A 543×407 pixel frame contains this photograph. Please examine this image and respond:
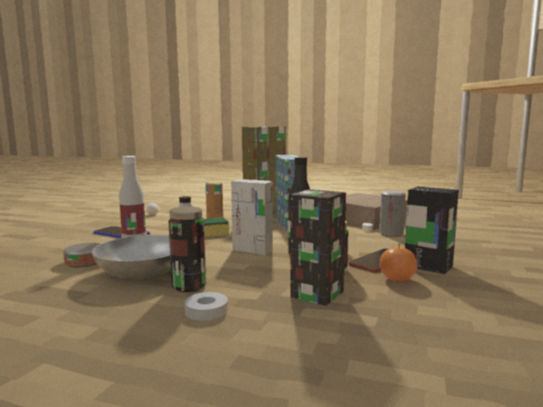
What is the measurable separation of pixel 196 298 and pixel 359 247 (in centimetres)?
50.1

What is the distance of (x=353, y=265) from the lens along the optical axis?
3.017 feet

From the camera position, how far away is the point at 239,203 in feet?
3.335

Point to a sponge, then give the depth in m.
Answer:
(216, 227), 1.176 m

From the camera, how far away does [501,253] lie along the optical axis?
39.90 inches

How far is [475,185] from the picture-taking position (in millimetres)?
2128

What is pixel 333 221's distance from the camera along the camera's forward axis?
71.3 centimetres

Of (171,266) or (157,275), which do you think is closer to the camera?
(171,266)

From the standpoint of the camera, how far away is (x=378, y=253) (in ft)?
3.254

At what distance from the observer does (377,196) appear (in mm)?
1426

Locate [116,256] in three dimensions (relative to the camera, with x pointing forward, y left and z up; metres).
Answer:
(0.924, 0.338, -0.116)

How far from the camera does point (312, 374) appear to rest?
526 millimetres

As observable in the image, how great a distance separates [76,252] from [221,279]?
33.4cm

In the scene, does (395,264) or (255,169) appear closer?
(395,264)

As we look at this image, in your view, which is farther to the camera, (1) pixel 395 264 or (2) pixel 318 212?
(1) pixel 395 264

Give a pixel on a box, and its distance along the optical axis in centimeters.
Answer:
(252, 216), 100.5 centimeters

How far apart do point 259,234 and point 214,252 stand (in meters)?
0.124

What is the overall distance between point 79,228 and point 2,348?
0.732m

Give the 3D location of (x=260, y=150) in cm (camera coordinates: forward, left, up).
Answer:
(135.0, 3.4, 16.9)

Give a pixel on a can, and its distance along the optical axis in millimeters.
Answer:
(392,213), 1147 millimeters
